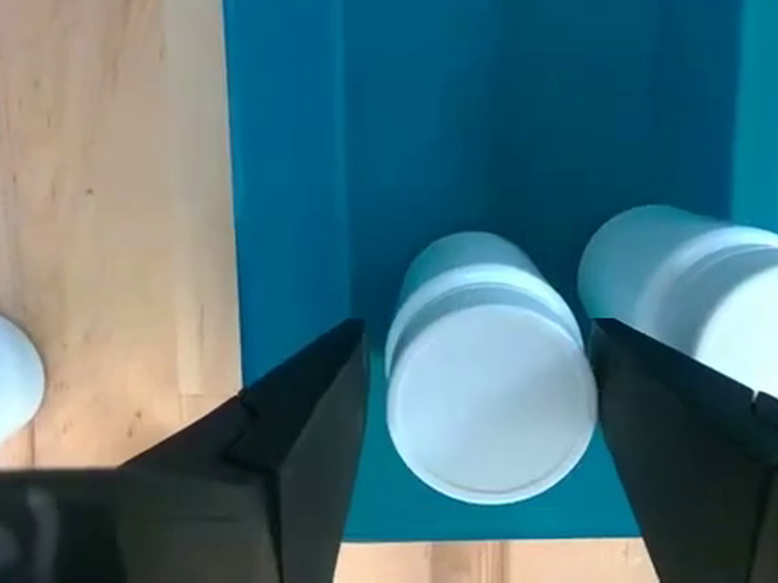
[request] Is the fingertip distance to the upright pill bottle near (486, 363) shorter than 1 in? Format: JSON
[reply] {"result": true}
